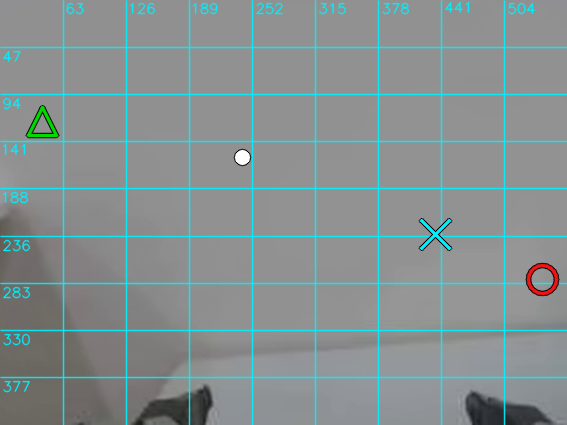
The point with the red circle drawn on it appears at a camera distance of 648 mm.
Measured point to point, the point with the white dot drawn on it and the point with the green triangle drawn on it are 224 mm apart.
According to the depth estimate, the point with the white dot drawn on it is 681 mm from the camera.
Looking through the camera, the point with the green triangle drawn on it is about 719 mm away.
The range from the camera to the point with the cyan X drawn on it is 659 mm.
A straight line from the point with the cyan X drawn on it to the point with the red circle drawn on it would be 118 mm long.
